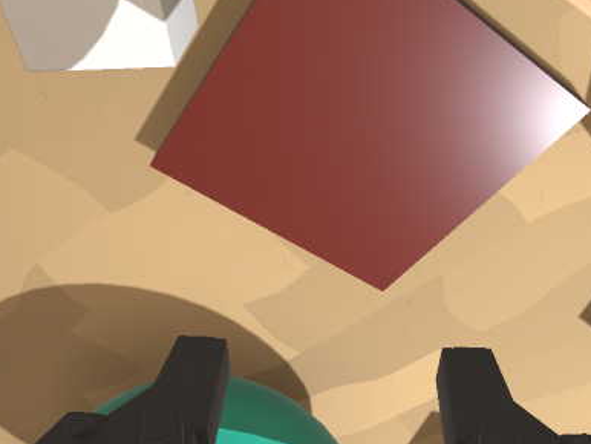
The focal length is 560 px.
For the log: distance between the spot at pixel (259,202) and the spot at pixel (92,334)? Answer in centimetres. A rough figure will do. 12 cm
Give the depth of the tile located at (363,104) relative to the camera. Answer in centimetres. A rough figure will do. 18 cm
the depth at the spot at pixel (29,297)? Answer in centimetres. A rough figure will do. 26 cm
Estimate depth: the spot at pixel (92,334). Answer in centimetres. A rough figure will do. 27 cm
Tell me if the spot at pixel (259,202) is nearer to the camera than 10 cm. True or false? False
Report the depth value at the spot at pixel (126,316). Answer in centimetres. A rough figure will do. 26 cm
